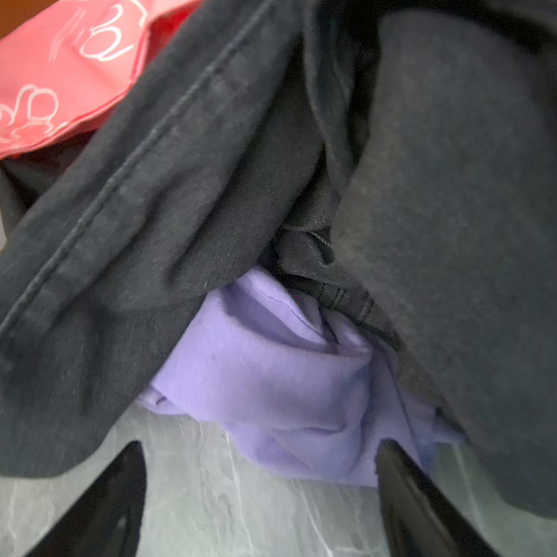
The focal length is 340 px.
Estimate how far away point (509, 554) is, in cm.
14.1
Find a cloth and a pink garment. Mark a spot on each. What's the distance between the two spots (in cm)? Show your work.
Cloth: at (274, 368), depth: about 13.7 cm
Pink garment: at (37, 91), depth: about 17.9 cm
Difference in the image plane: about 17.6 cm
Depth difference = 17.9 - 13.7 = 4.2 cm
Total distance = sqrt(difference in the image plane^2 + depth difference^2) = sqrt(17.6^2 + 4.2^2) = 18.1 cm
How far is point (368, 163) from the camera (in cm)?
7.6
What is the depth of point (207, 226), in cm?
12.8
